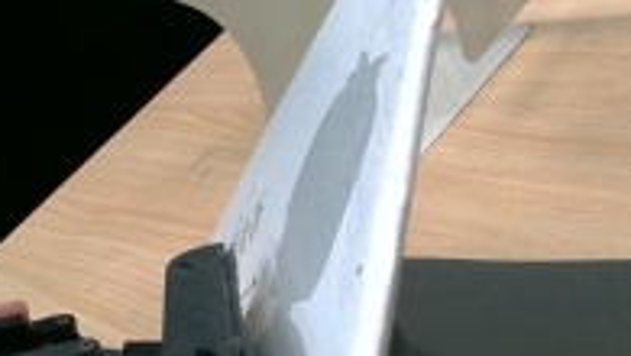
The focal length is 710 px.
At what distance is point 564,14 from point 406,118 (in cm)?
33.2

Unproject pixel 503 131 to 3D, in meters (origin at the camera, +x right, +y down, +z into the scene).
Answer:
(0.081, -0.020, 0.332)

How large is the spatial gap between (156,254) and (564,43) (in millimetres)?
232

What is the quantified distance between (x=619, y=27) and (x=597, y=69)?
0.032 meters

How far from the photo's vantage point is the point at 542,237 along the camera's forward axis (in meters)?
0.269

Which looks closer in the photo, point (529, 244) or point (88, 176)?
point (529, 244)

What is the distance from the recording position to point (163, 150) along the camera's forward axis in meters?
0.499

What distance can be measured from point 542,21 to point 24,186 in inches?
25.54

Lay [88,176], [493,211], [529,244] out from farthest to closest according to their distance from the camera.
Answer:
[88,176] > [493,211] > [529,244]

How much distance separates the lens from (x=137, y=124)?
1.872 ft

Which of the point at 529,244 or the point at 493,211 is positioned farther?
the point at 493,211

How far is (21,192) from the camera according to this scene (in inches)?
32.64

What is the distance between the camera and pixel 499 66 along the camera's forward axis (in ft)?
1.234

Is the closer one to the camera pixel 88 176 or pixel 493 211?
pixel 493 211

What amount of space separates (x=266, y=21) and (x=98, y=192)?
0.658 ft

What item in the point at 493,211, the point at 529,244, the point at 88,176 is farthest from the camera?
the point at 88,176

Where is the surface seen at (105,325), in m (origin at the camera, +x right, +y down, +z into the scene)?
(-0.111, 0.078, 0.356)

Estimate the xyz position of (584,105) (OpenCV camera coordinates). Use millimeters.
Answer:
(110, -29, 320)

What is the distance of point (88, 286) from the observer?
39.7cm

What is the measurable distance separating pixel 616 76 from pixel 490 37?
0.055 m

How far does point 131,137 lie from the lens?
0.549 metres

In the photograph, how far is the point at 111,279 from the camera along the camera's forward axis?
0.391 meters

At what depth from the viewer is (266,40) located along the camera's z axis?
380mm
